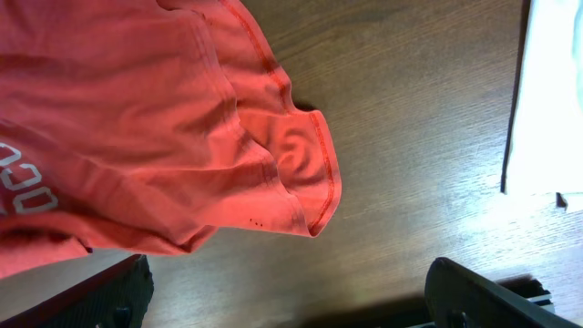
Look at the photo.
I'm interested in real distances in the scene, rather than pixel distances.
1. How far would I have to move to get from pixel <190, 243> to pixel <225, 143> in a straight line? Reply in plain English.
Close to 14 cm.
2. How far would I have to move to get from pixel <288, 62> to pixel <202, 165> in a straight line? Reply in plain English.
Close to 14 cm.
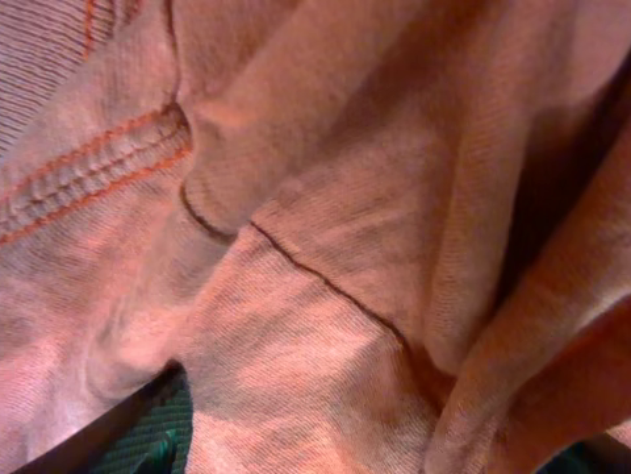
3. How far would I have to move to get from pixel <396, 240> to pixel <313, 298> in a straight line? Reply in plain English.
Close to 2 cm.
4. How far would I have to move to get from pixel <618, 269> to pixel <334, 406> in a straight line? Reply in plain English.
Close to 6 cm.
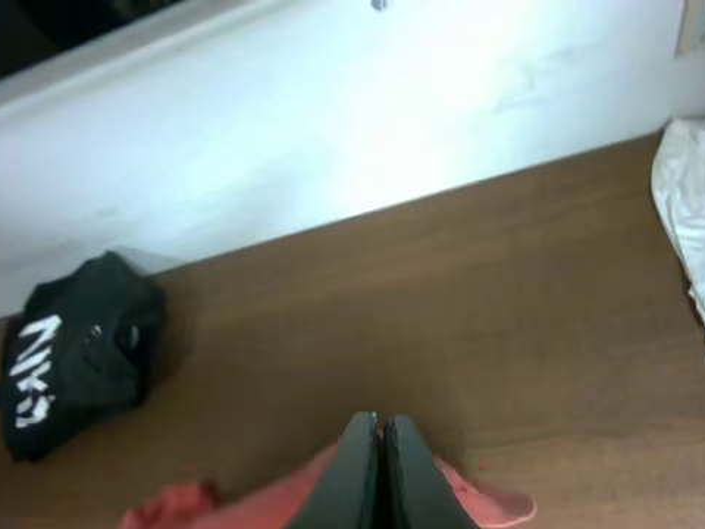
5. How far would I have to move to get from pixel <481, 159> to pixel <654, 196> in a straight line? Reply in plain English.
Close to 25 cm.
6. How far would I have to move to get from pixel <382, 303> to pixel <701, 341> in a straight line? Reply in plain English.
Close to 41 cm.
